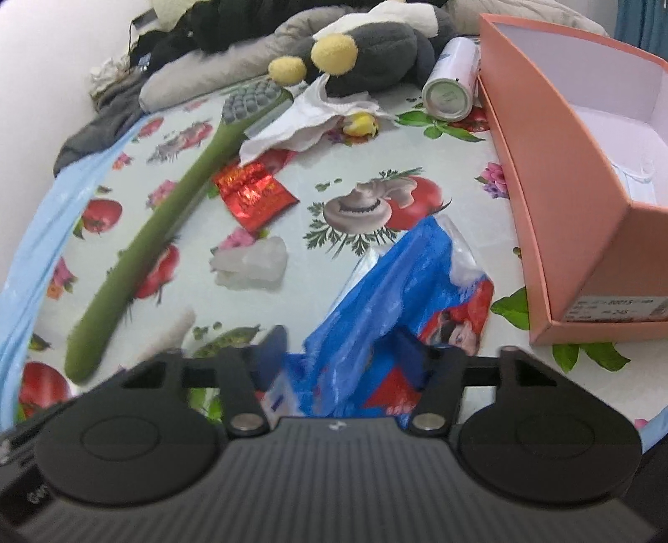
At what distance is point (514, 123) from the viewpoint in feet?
0.65

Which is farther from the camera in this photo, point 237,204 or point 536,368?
point 237,204

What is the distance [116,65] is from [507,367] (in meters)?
2.04

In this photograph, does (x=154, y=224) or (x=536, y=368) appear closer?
(x=536, y=368)

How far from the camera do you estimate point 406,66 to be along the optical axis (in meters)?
0.33

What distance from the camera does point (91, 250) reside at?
29.9 cm

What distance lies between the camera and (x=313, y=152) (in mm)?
324

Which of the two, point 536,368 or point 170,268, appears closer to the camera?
point 536,368

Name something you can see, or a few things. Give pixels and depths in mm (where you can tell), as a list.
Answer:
- blue plastic bag [376, 284]
- open pink shoebox [576, 201]: 109 mm

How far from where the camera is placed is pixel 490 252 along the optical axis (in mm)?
208

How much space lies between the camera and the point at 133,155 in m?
0.43

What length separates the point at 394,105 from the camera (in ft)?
1.16

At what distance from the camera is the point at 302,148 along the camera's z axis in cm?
30.7

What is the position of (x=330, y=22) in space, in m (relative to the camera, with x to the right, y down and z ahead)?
(-0.016, -0.458, 0.468)

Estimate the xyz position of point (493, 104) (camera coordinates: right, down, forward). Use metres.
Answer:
(0.160, -0.162, 0.262)

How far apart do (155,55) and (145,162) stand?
621 millimetres

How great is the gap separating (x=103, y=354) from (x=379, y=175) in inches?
12.58

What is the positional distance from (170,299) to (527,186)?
301mm
